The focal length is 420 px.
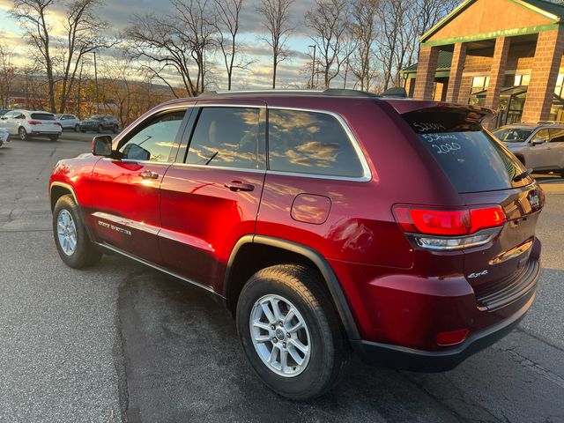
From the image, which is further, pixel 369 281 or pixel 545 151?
pixel 545 151

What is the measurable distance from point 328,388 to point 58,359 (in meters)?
1.86

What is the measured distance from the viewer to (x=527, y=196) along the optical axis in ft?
8.27

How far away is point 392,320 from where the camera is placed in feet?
6.82

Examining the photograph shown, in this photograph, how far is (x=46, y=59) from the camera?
129ft

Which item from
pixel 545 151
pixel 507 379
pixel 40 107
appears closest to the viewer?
pixel 507 379

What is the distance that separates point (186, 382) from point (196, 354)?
1.05 feet

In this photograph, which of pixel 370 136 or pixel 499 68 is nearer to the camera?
pixel 370 136

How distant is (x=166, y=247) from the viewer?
3.26m

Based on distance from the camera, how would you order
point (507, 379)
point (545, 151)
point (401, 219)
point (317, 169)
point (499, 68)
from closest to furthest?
point (401, 219)
point (317, 169)
point (507, 379)
point (545, 151)
point (499, 68)

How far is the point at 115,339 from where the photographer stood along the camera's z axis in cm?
312

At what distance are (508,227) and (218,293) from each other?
1.87 m

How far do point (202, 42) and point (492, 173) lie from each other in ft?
102

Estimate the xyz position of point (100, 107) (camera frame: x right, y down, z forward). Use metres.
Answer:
(-27.36, -15.65, 62.91)

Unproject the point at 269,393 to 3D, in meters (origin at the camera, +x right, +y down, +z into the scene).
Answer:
(-0.08, 1.13, 2.58)

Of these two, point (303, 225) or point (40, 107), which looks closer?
point (303, 225)

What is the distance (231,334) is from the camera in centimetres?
329

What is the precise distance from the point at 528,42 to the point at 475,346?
918 inches

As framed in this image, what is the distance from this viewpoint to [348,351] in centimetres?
233

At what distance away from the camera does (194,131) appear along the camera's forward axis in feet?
10.6

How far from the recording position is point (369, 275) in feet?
6.88

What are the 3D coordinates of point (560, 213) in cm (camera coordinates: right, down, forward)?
(529, 4, 789)

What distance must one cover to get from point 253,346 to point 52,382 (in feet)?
4.17
